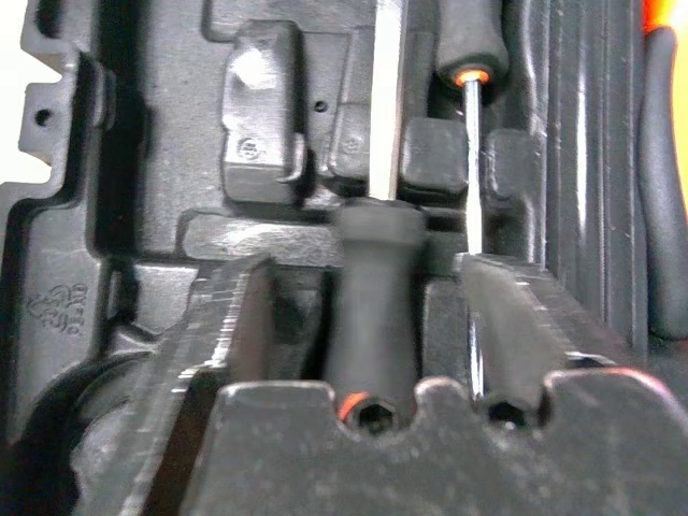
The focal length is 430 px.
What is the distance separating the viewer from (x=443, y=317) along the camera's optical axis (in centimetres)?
10.7

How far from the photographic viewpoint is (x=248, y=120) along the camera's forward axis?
111mm

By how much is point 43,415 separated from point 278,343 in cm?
6.2

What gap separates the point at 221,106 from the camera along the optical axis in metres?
0.112

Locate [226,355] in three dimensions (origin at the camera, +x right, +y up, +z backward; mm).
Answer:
(-17, -15, -63)

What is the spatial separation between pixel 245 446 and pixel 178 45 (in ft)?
0.406

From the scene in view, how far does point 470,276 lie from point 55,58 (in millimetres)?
121

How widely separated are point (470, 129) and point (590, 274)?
4.7 cm

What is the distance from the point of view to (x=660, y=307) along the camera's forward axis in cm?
10.2

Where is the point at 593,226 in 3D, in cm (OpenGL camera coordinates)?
(6.2, 0.7, -10.3)

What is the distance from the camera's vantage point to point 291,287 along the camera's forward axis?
0.354 ft

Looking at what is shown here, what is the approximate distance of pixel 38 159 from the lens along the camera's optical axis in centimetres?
10.9

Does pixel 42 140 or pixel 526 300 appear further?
pixel 42 140

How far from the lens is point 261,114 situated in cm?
11.1

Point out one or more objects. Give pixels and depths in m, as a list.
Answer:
- black-handled screwdriver [374, 311]: 0.100 m

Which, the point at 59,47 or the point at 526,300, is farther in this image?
the point at 59,47

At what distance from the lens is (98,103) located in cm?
11.3
